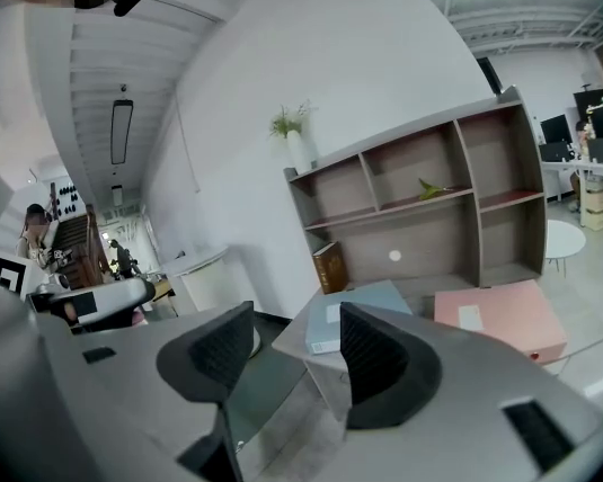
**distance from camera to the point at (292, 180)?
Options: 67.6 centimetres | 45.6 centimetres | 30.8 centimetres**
67.6 centimetres

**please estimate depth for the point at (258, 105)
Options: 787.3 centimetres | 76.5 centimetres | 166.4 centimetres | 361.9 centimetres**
76.5 centimetres

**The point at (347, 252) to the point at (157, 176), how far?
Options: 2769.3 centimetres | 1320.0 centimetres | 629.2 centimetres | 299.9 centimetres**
299.9 centimetres

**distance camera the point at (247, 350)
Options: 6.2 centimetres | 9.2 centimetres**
9.2 centimetres

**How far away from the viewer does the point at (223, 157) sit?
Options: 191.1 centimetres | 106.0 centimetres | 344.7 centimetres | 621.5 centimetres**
106.0 centimetres

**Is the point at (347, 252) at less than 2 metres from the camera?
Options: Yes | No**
Yes

